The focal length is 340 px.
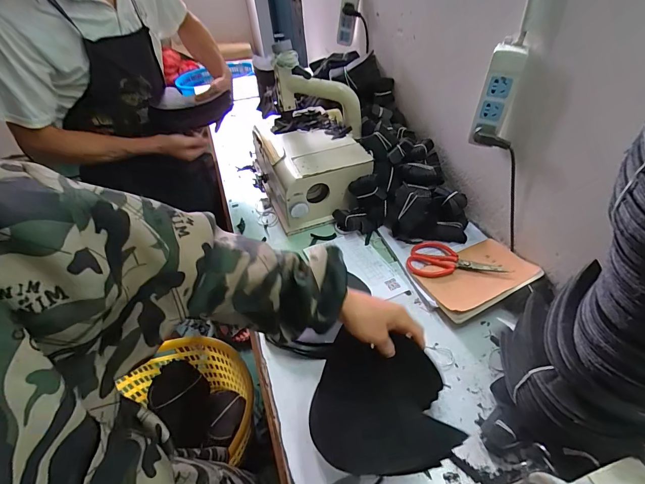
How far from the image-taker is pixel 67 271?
0.796ft

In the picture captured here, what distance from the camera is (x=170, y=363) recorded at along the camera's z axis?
1.20 metres

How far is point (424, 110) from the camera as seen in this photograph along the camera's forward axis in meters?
1.05

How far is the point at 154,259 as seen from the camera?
1.012ft

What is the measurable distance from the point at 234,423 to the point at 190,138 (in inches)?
35.74

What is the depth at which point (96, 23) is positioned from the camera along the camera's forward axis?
0.63 meters

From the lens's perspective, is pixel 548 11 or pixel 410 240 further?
pixel 410 240

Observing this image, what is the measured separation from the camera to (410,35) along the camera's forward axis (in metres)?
0.82

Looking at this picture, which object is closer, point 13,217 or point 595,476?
point 13,217

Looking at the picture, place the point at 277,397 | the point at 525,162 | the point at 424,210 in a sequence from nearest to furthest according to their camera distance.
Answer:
the point at 277,397
the point at 525,162
the point at 424,210

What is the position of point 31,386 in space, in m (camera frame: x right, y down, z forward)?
(-0.178, 0.088, 0.210)

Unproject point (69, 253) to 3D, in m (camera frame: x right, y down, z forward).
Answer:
(-0.176, 0.008, 0.239)

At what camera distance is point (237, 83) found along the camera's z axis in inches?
58.28

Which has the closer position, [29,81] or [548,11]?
[548,11]

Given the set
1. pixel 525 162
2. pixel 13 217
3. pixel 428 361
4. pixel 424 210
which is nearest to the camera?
pixel 13 217

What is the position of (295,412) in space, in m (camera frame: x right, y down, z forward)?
(-0.043, 0.268, 0.540)

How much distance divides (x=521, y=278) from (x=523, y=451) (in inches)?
11.86

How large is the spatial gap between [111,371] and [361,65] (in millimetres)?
902

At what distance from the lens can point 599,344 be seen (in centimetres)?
32.5

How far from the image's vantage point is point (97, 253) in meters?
0.27

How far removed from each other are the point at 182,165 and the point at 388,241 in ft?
1.77

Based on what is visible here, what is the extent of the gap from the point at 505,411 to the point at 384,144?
0.59m

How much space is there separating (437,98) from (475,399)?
81.6 centimetres
